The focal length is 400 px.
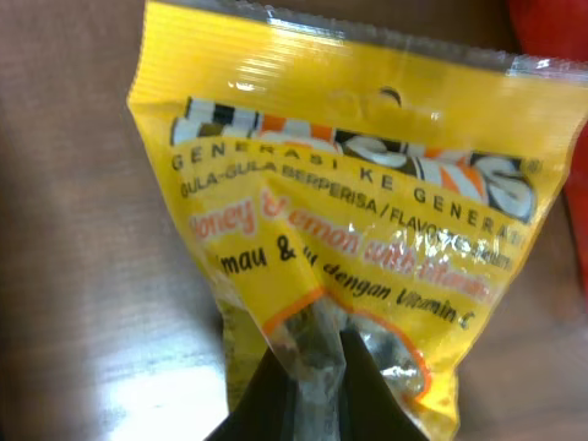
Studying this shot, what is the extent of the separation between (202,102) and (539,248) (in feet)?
0.382

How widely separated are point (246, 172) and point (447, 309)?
0.185 feet

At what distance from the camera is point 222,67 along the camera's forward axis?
0.097 metres

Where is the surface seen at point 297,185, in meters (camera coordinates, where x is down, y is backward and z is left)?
(-0.008, -0.088, -0.001)

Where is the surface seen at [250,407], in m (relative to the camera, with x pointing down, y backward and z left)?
(0.029, -0.061, 0.007)

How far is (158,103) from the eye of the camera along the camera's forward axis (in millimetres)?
99

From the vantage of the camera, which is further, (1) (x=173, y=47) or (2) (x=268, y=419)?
(1) (x=173, y=47)

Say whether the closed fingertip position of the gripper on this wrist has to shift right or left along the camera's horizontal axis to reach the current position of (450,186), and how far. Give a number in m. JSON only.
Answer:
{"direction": "right", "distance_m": 0.033}

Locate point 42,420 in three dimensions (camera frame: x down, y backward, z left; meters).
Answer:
(0.063, -0.128, 0.079)

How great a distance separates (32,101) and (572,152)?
15.4 cm

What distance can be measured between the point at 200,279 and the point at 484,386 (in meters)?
0.103

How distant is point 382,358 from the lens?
9.2 cm

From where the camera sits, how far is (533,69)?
3.87 inches

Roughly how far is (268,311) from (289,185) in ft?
0.091

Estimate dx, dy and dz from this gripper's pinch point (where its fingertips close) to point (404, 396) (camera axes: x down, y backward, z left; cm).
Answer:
(0.9, -0.2, -2.4)

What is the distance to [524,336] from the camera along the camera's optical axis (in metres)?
0.134

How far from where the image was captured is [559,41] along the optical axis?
0.341 ft

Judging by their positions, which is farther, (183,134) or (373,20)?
(373,20)

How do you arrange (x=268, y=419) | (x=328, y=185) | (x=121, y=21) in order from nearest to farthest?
(x=268, y=419), (x=328, y=185), (x=121, y=21)

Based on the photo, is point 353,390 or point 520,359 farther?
point 520,359

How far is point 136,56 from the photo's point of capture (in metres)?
0.119

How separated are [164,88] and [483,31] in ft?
0.323

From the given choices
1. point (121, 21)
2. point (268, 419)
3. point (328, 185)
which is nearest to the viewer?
point (268, 419)

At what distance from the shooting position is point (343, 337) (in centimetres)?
8.7

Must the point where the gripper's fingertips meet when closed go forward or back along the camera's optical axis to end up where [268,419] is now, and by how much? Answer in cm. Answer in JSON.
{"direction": "back", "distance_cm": 3.7}

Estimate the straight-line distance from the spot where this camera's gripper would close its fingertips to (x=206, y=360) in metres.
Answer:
0.047

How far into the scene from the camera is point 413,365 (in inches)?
3.70
